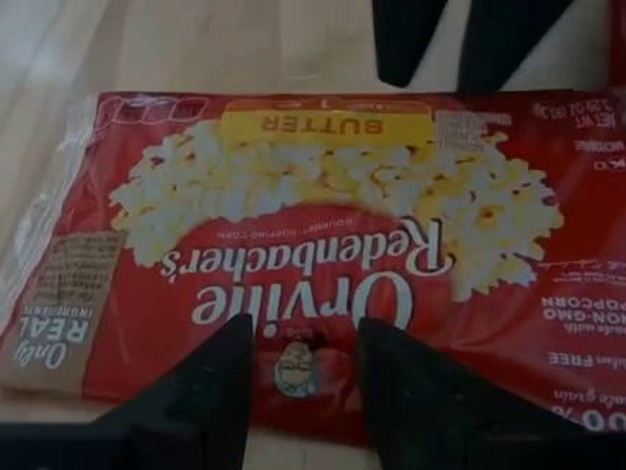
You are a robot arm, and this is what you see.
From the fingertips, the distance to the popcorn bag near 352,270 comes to 2cm.
